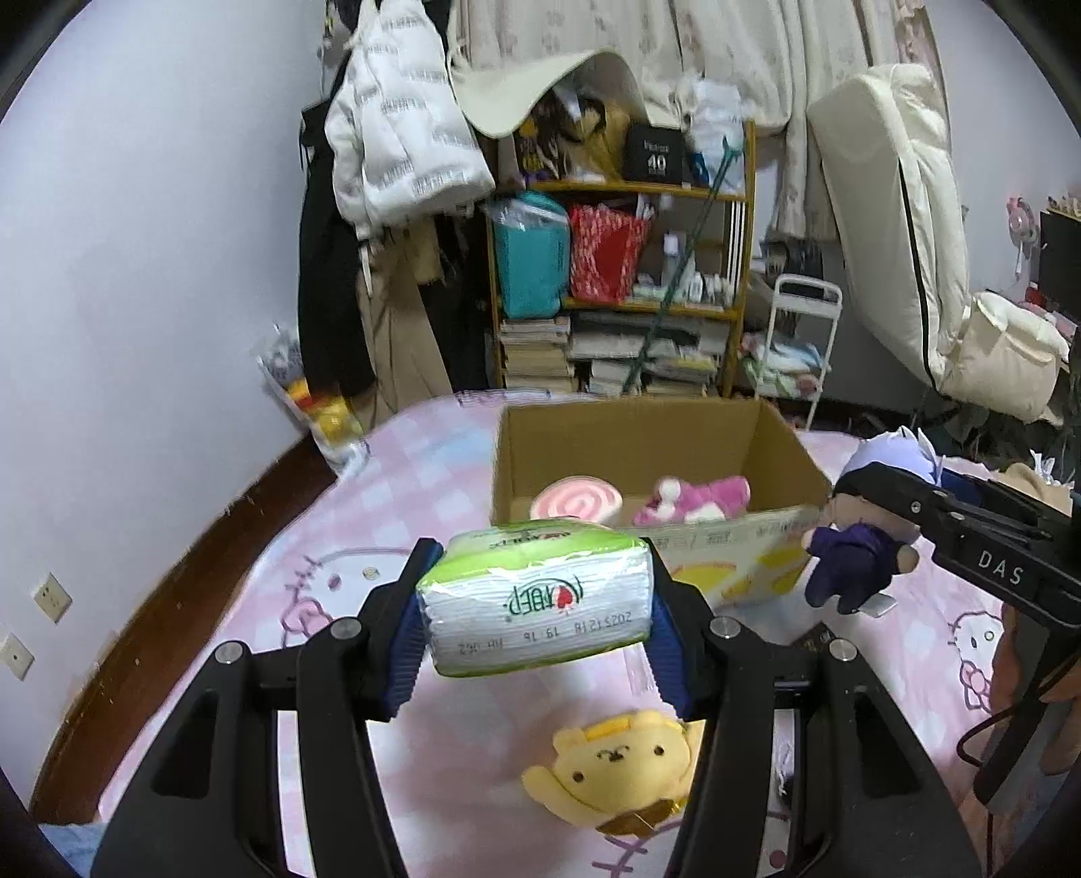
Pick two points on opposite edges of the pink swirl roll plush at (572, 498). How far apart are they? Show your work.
Actual size ≈ 6.8 cm
Opposite edges: (537, 496), (623, 502)
Size in pixels = √((623 − 537)² + (502 − 496)²) = 86 px
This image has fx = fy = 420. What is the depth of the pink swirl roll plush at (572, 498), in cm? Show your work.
Distance from the camera = focal length × actual size / size in pixels = 420 × 6.8 / 86 = 33.2 cm
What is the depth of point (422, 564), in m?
0.10
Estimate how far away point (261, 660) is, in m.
0.06
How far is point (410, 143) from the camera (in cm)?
62.0
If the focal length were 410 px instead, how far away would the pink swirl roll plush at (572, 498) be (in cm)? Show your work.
Distance from the camera = focal length × actual size / size in pixels = 410 × 6.8 / 86 = 32.4 cm
